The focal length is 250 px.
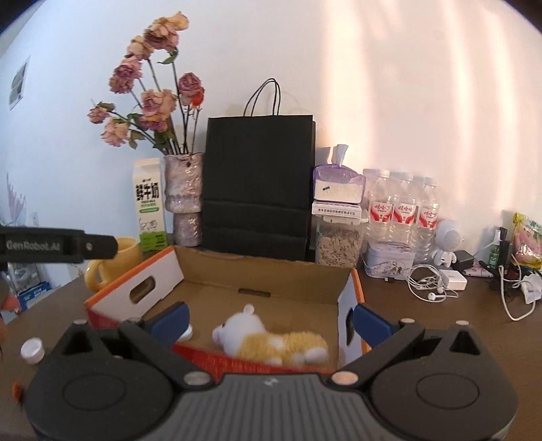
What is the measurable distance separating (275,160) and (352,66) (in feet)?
1.08

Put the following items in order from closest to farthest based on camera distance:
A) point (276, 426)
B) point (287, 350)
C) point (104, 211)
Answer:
point (276, 426)
point (287, 350)
point (104, 211)

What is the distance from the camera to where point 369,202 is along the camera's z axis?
568 mm

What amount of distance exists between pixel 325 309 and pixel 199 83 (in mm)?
504

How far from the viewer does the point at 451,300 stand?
41.5 cm

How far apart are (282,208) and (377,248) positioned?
0.23m

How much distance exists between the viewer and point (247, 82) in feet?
1.87

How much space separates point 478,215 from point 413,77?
1.353ft

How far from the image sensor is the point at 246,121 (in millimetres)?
509

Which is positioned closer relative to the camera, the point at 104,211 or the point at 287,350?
the point at 287,350

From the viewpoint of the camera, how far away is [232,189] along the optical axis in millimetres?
563

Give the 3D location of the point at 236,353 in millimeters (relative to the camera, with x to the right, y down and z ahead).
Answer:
(-37, 113, 244)

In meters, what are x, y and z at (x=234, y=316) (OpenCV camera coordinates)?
(-0.046, 0.088, 0.303)

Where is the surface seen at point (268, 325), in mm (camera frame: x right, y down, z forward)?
(-5, 119, 363)

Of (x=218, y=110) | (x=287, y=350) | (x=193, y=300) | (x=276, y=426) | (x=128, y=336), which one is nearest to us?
(x=276, y=426)

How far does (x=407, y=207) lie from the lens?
0.53 m

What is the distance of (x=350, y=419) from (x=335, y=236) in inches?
19.95

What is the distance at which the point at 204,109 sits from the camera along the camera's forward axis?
0.62 m

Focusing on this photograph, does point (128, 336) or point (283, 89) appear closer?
point (128, 336)

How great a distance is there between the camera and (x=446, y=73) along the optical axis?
0.42 m

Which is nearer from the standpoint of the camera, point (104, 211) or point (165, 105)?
point (165, 105)

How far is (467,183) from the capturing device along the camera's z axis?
0.51 metres

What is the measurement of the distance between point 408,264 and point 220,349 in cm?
42.3
